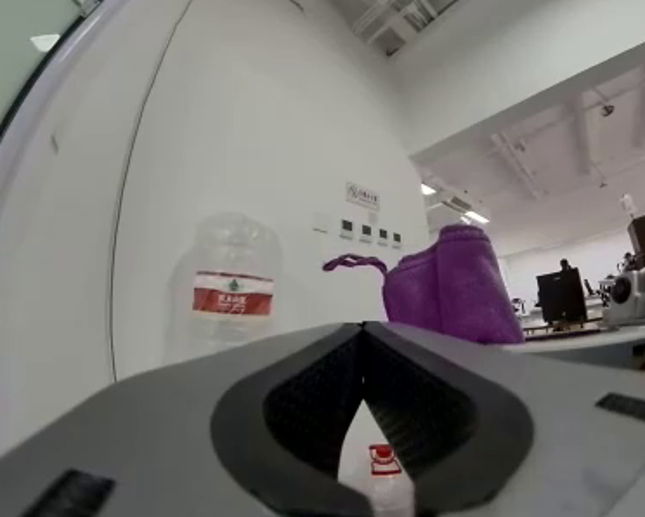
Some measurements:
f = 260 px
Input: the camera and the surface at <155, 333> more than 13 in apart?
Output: Yes
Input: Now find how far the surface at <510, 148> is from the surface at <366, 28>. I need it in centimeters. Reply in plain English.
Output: Between the surface at <366, 28> and the surface at <510, 148>, the distance is 309.2 cm.
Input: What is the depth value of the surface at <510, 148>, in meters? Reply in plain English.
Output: The distance between the lens and the surface at <510, 148> is 3.245 m.
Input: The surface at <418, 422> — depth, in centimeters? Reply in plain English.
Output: The camera sees the surface at <418, 422> at a depth of 8.0 cm.
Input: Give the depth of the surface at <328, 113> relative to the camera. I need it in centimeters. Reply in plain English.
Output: From the lens, the surface at <328, 113> is about 132.0 cm away.
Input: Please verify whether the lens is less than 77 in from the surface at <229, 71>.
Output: Yes
